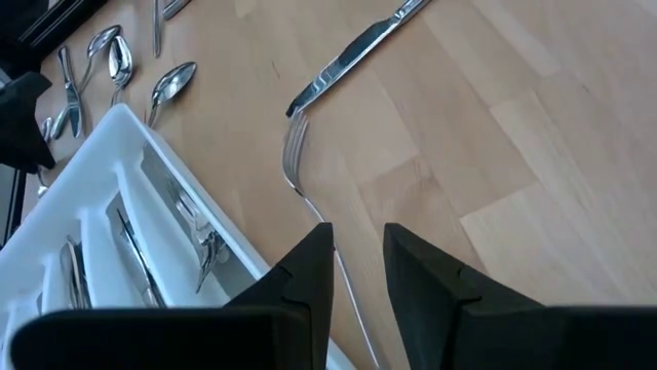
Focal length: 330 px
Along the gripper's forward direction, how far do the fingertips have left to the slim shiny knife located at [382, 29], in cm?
18.8 centimetres.
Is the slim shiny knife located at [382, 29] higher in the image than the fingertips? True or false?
True.
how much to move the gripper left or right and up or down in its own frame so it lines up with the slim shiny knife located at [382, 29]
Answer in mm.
31 millimetres to the right, then 78 millimetres up.
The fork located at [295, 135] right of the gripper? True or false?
False.
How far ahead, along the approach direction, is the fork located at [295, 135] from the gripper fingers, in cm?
17.1 centimetres.
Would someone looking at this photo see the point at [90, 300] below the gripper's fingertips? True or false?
True.
